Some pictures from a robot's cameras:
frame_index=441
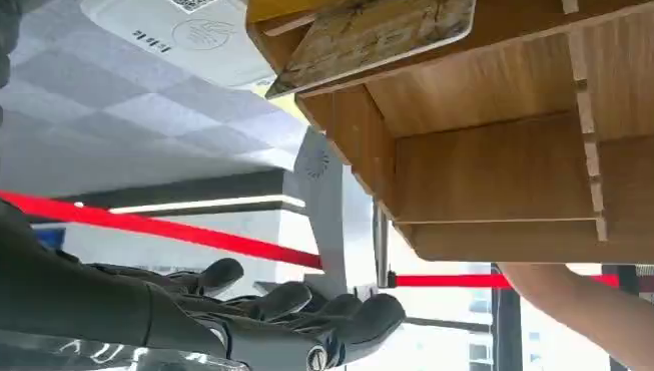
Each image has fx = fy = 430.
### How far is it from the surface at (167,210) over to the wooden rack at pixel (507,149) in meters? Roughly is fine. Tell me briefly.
Straight line: 4.4 metres.

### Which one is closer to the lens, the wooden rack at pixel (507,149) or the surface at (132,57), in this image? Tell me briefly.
Pretty sure it's the wooden rack at pixel (507,149).

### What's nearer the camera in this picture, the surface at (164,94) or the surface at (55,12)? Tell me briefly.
It looks like the surface at (55,12) is nearer.

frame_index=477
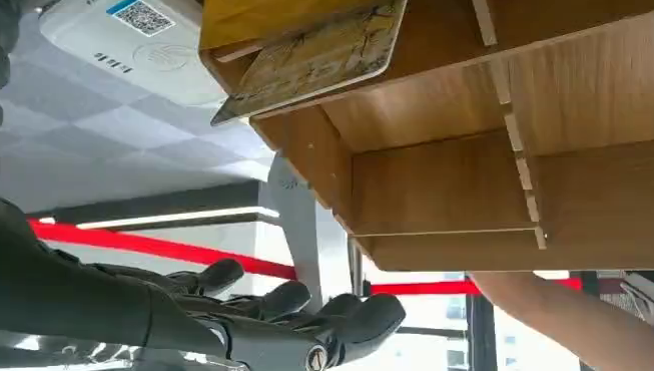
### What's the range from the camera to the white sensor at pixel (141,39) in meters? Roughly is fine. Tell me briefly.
I'd say 0.2 metres.

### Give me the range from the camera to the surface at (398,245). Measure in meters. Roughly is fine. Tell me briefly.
0.3 metres from the camera.

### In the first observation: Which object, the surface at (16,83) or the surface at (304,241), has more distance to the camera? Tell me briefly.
My answer is the surface at (304,241).

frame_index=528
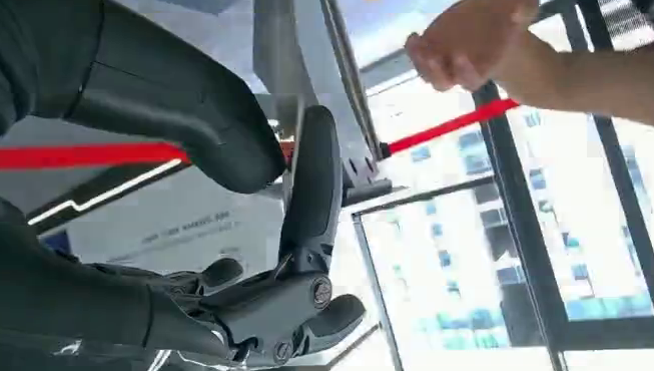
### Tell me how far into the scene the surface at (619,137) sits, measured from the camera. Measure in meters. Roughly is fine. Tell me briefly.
Roughly 3.1 metres from the viewpoint.

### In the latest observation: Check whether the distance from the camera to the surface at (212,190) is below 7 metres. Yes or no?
Yes

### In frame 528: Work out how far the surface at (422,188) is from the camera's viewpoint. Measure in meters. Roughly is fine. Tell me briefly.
It's 4.0 metres away.

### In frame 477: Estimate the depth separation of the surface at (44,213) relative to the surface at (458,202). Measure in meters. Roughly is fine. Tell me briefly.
Something like 4.8 metres.

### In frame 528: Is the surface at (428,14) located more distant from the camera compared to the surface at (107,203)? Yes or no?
No

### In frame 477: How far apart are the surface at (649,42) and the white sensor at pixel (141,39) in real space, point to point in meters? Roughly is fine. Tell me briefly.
Best guess: 0.2 metres.

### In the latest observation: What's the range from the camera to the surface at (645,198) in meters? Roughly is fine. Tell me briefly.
I'd estimate 3.1 metres.

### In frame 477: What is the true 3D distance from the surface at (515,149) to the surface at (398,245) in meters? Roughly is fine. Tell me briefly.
Straight line: 0.1 metres.

